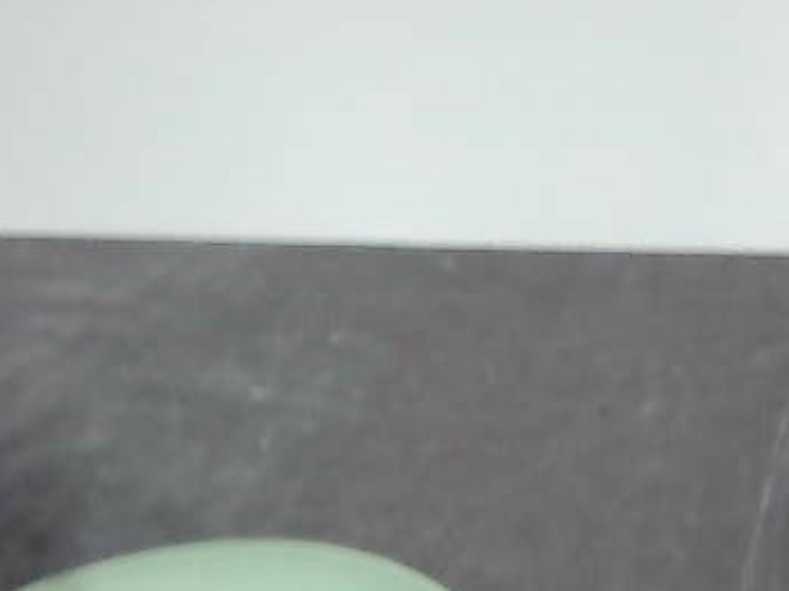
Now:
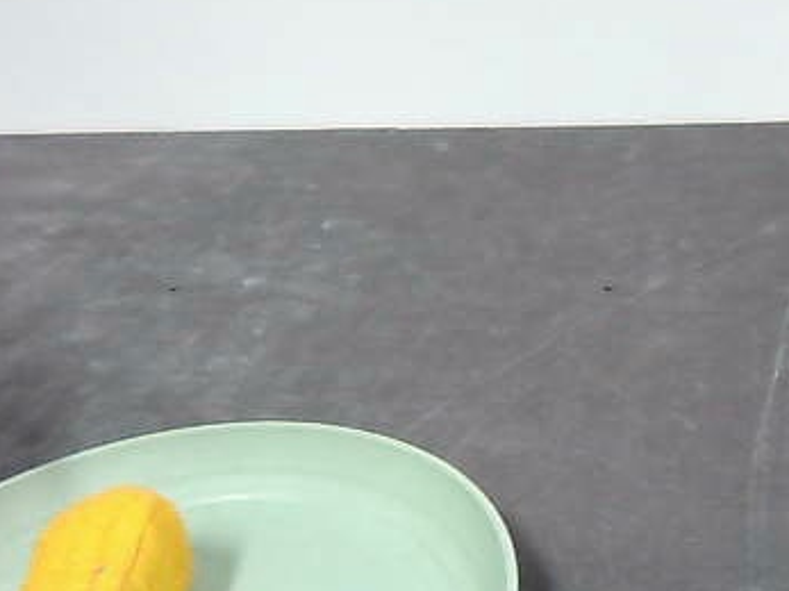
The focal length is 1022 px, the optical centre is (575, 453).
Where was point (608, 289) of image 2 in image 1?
[603, 414]
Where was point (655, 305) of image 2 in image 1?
[649, 431]
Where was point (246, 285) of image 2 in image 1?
[254, 397]
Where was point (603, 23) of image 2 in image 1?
[606, 157]
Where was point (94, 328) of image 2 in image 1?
[104, 435]
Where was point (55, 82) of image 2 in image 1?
[78, 190]
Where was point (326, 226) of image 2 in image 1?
[333, 340]
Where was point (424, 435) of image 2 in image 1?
[421, 555]
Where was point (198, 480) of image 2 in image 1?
out of view
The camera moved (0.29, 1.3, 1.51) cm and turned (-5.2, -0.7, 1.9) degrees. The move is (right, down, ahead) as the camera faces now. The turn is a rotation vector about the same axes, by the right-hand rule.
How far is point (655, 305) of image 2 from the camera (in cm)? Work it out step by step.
Same point in image 1: (649, 431)
Lens distortion: small
Without the rotation = (649, 431) rotated by (5.2, 0.7, -1.9) degrees = (660, 335)
Parallax in y = 335 − 305 = 30 px
Pixels from centre = 335 − 453 = -118 px
Depth = (focal length × move down − pixels from centre × move ahead) ÷ parallax = (1022 × 1.3 − (-118) × 1.51) ÷ 30 = (1328.6 − (-178.18)) ÷ 30 = 1506.78 ÷ 30 = 50.2 cm
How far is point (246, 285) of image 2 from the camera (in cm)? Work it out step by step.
Same point in image 1: (254, 397)
Lens distortion: small
Without the rotation = (254, 397) rotated by (5.2, 0.7, -1.9) degrees = (262, 314)
Parallax in y = 314 − 285 = 29 px
Pixels from centre = 314 − 453 = -139 px
Depth = (focal length × move down − pixels from centre × move ahead) ÷ parallax = (1022 × 1.3 − (-139) × 1.51) ÷ 29 = (1328.6 − (-209.89)) ÷ 29 = 1538.49 ÷ 29 = 53.1 cm
